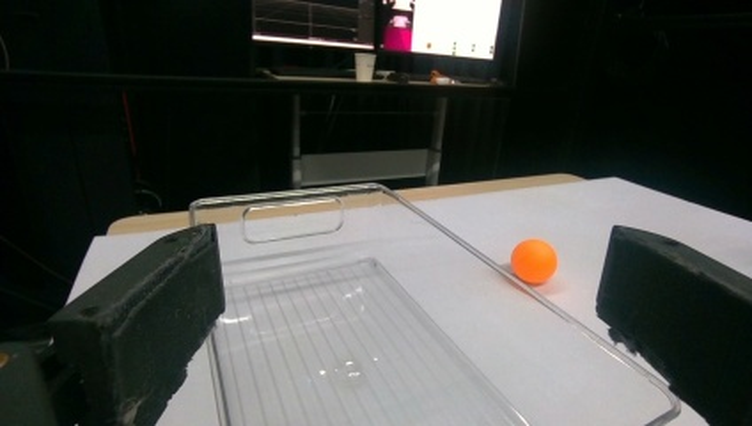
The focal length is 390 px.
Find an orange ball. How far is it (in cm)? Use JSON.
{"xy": [534, 252], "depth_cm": 34.5}
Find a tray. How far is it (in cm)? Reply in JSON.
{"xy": [382, 331], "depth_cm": 28.6}
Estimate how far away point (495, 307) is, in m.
0.24
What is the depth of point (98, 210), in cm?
112.5
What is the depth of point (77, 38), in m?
0.95
